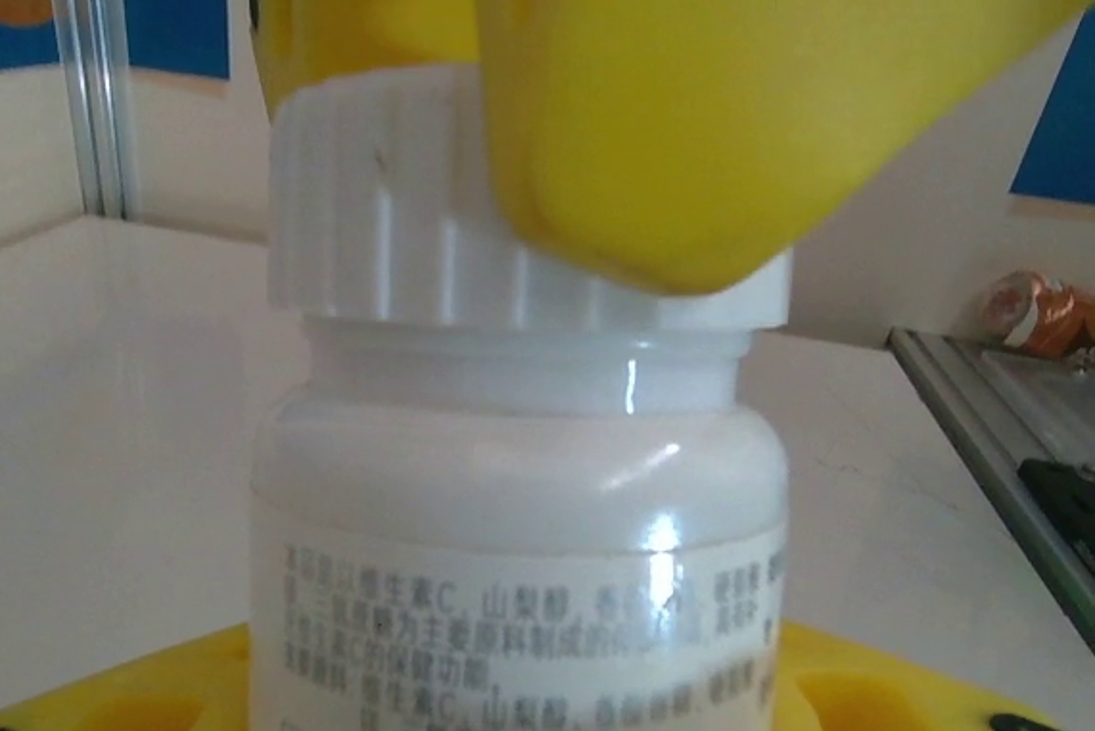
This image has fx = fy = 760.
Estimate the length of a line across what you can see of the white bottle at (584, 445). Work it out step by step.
Actual size ≈ 4.1 cm
Endpoints: (258, 443), (782, 447)
Size in the image = √((782 - 258)² + (447 - 443)²) = 524 px
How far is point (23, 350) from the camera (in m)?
0.457
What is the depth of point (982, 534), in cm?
38.9
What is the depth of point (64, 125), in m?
0.666
